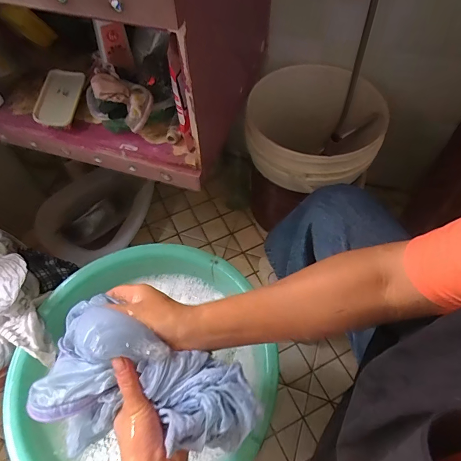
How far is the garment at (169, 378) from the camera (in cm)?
32.2
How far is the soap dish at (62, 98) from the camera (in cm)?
65.0
